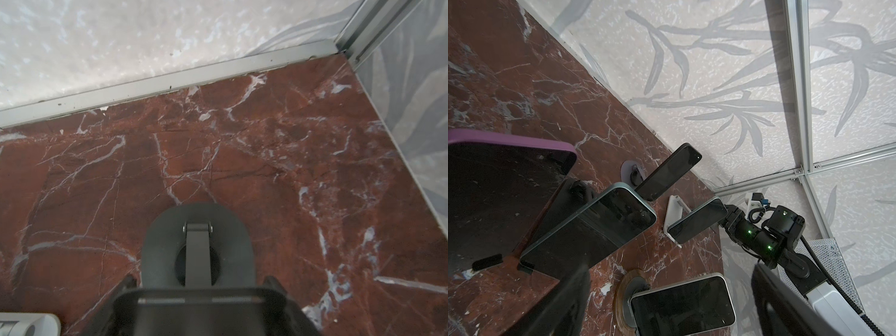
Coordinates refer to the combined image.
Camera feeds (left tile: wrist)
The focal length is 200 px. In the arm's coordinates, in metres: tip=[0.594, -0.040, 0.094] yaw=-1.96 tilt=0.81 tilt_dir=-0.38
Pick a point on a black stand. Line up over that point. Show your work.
Black stand: pixel (162, 252)
Going straight down, the gripper lands at: (194, 268)
Error right in the picture ≈ -0.025 m
Error up in the picture ≈ 0.013 m
Picture right, in the arm's axes = (cos(yaw), sin(yaw)) = (cos(-1.96), sin(-1.96)) = (-0.379, -0.925)
Picture up, in the arm's axes = (-sin(yaw), cos(yaw)) = (0.925, -0.379)
Move = error right · picture right + error up · picture up = -0.025 · (-0.379, -0.925) + 0.013 · (0.925, -0.379) = (0.021, 0.018) m
New position = tip + move = (0.594, -0.040) + (0.021, 0.018) = (0.615, -0.022) m
Length of the move = √(0.021² + 0.018²) = 0.028 m
Already lined up (within 0.02 m)? 0.028 ≥ 0.02, so no
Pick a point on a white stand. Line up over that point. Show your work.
White stand: pixel (9, 330)
Going straight down, the gripper lands at: (194, 268)
Error right in the picture ≈ -0.121 m
Error up in the picture ≈ -0.031 m
Picture right, in the arm's axes = (cos(yaw), sin(yaw)) = (cos(-1.96), sin(-1.96)) = (-0.379, -0.925)
Picture up, in the arm's axes = (-sin(yaw), cos(yaw)) = (0.925, -0.379)
Move = error right · picture right + error up · picture up = -0.121 · (-0.379, -0.925) + (-0.031) · (0.925, -0.379) = (0.017, 0.124) m
New position = tip + move = (0.594, -0.040) + (0.017, 0.124) = (0.611, 0.084) m
Length of the move = √(0.017² + 0.124²) = 0.125 m
Already lined up (within 0.02 m)? 0.125 ≥ 0.02, so no
